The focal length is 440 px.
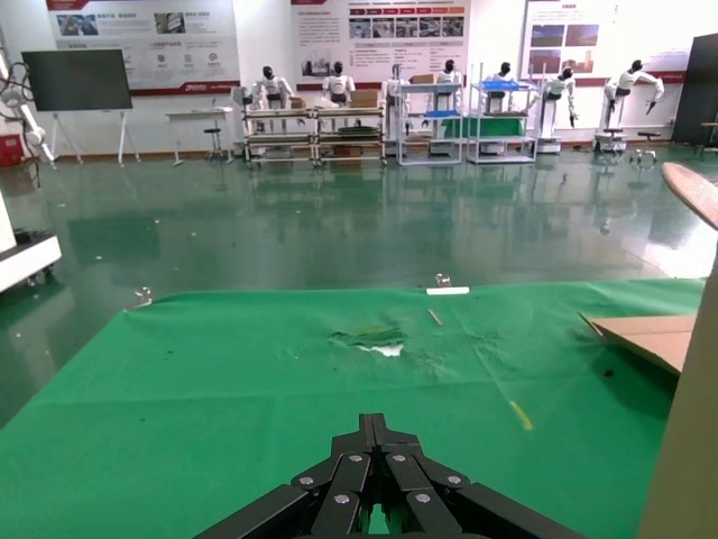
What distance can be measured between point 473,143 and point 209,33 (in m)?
3.314

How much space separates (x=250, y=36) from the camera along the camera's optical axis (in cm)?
514.1

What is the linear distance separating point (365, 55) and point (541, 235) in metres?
3.526

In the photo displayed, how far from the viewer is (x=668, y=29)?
512.8 centimetres

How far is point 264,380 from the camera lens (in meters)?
0.518

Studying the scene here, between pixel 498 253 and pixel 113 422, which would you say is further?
pixel 498 253

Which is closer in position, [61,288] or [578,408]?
[578,408]

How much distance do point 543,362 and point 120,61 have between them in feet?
19.758

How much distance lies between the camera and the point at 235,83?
17.248ft

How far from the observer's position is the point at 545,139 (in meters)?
5.375

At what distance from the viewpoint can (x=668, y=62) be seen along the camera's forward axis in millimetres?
5271

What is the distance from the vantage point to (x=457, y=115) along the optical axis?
4962 millimetres

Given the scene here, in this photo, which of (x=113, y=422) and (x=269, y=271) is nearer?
(x=113, y=422)

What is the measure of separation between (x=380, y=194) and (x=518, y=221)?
4.136ft

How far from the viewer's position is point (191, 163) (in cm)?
536.7

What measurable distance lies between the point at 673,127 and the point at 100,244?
21.187 ft

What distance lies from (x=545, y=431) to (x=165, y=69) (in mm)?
5886

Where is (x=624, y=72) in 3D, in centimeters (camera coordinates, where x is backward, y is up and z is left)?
(-513.2, 229.6, -316.4)

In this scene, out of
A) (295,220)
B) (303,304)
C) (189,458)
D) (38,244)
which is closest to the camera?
(189,458)

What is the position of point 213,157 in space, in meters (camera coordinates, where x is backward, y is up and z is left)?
(-5.527, 1.378, 1.790)

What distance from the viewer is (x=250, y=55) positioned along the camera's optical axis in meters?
5.191

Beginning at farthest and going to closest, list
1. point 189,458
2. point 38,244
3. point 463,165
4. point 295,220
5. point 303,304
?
point 463,165
point 295,220
point 38,244
point 303,304
point 189,458

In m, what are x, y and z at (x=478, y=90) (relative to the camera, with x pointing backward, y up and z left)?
(-4.949, 1.997, -1.384)
